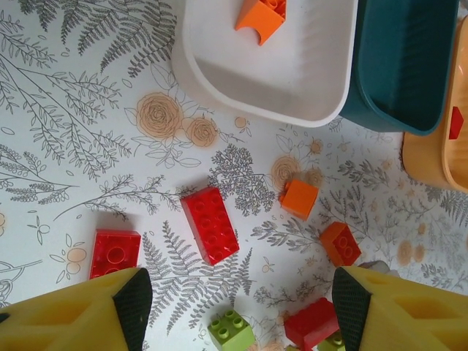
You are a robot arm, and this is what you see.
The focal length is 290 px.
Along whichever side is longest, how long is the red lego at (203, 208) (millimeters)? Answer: 65 mm.
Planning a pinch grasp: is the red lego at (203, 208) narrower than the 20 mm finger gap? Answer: No.
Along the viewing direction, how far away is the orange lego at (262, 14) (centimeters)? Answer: 25.4 cm.
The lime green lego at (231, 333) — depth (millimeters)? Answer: 254 mm.
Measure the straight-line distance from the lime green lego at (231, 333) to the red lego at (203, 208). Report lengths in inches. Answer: 4.6 in.
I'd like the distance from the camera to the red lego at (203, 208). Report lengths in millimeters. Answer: 244 mm.
